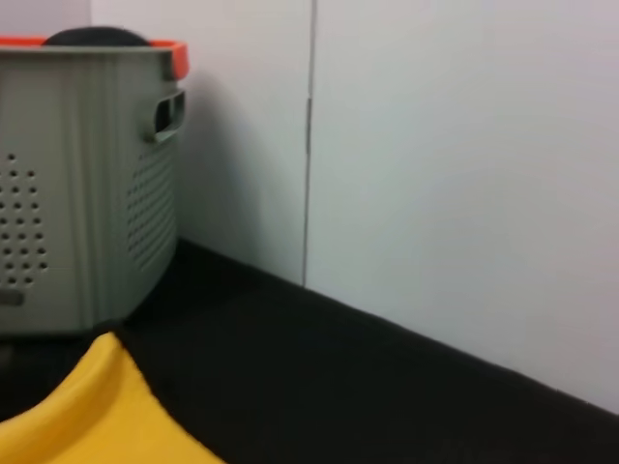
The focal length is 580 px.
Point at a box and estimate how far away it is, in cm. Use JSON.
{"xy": [86, 193], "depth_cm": 37.4}
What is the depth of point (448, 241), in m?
0.411
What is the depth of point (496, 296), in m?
0.395
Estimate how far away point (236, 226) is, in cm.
57.5
